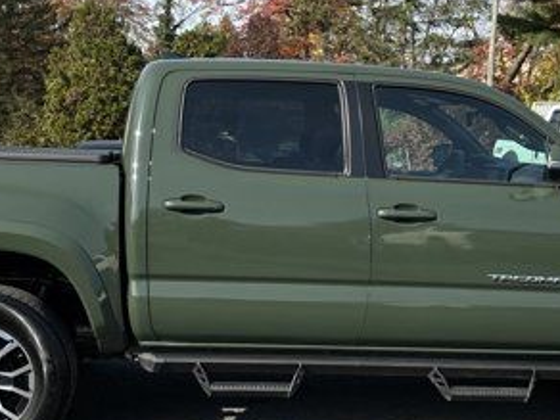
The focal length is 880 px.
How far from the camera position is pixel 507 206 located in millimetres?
4137

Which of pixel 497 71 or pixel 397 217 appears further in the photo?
pixel 497 71

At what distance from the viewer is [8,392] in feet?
13.5

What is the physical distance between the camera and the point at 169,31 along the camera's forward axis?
3095cm

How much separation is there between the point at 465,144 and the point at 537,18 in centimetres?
2085

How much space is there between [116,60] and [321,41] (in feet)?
62.4

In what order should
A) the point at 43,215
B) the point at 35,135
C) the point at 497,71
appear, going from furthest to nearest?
the point at 497,71 > the point at 35,135 > the point at 43,215

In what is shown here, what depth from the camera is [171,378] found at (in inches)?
219

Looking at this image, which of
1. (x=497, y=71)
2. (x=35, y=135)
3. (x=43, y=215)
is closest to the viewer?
(x=43, y=215)

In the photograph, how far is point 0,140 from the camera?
2995cm

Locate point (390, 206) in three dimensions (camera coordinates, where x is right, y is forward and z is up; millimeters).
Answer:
(512, 4088, 18)

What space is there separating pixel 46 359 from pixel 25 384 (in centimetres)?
20

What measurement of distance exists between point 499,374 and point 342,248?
989 mm

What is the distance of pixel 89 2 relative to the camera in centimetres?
2093

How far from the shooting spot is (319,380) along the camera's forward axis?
5.53m

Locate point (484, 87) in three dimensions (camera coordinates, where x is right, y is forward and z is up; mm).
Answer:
(1012, 4358, 608)

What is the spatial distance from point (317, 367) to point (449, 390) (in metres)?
0.64

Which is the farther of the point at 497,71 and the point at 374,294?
the point at 497,71

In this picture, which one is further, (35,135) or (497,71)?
(497,71)

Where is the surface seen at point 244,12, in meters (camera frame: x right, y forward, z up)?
(-1.73, 42.87, 9.65)

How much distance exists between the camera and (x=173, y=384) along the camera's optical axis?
5.44 metres

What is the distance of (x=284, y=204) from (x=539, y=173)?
4.06ft

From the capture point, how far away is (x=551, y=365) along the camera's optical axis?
4.20 m
